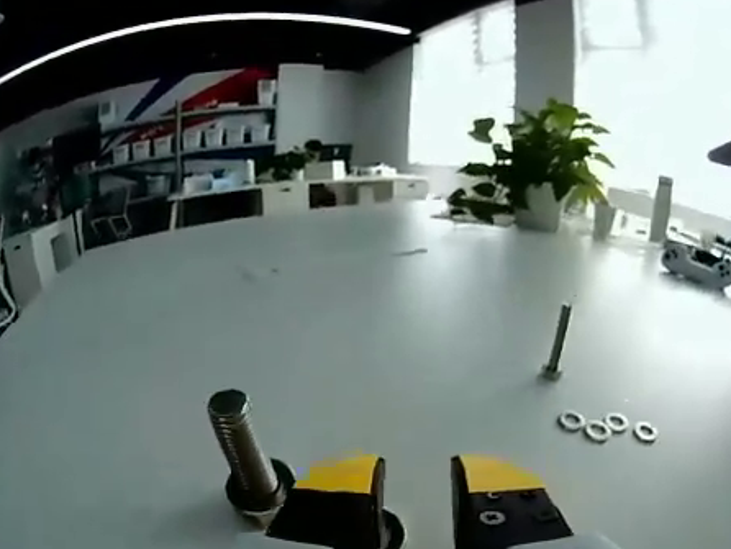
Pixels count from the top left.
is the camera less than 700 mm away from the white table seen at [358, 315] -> Yes
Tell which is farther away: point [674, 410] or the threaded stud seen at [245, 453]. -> Point [674, 410]
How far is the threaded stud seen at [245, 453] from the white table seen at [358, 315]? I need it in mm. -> About 227 mm
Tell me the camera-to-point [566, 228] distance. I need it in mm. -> About 857 mm
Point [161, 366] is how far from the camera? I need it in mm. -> About 251 mm
